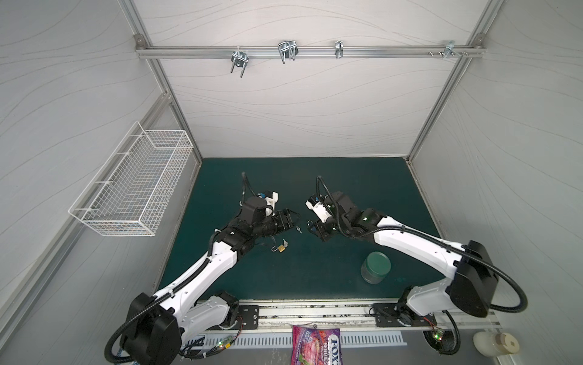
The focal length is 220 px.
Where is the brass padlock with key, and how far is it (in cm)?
(281, 248), 90.4 cm
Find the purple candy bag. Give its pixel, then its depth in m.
(305, 339), 0.691 m
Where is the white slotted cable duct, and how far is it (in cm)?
(239, 340), 71.4 cm
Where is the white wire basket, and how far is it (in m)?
(130, 197), 0.691 m
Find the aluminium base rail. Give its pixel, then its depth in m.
(342, 316), 0.768 m
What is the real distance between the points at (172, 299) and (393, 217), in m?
0.522
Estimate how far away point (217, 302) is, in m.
0.622
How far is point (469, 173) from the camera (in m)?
0.845
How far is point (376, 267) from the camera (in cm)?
75.9
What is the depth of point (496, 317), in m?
0.760
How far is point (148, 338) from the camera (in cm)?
41.0
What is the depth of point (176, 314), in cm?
41.0
